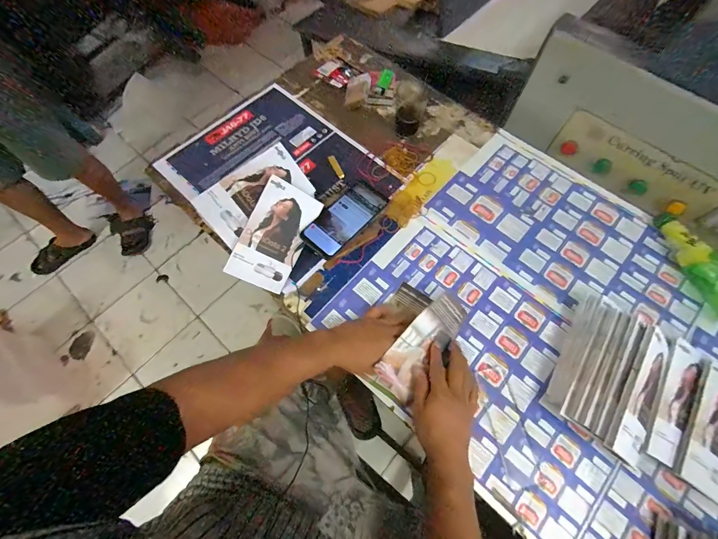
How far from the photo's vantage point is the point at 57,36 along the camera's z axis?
144.0 centimetres

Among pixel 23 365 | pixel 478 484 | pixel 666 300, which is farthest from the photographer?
pixel 23 365

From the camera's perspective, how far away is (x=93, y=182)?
5.087 feet

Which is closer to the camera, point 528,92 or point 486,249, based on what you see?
point 486,249

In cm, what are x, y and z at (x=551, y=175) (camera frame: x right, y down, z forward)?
(40.1, -19.5, 66.9)

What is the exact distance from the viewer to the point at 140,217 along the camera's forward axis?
4.973 feet

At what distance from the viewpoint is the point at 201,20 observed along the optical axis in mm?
1877

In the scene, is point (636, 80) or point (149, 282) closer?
point (636, 80)

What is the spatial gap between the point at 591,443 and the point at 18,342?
192.5 cm

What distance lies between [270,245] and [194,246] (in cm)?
104.1

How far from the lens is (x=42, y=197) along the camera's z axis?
4.870ft

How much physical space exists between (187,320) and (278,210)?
0.997m

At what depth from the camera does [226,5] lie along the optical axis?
74.96 inches

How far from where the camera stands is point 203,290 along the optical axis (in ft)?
4.267

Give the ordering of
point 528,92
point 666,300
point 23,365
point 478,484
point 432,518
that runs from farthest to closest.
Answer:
point 23,365 > point 528,92 > point 666,300 > point 478,484 > point 432,518

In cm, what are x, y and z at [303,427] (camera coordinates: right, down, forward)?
(-8.5, 24.0, 48.9)

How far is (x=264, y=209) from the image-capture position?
531 mm

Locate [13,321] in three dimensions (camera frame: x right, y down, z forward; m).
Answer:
(-1.456, 0.218, 1.353)

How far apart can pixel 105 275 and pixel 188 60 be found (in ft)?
4.438

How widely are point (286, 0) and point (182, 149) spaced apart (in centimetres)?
199.1

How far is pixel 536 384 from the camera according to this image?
50.9 centimetres

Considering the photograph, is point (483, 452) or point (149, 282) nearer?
point (483, 452)

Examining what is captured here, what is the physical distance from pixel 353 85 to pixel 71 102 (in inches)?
68.10
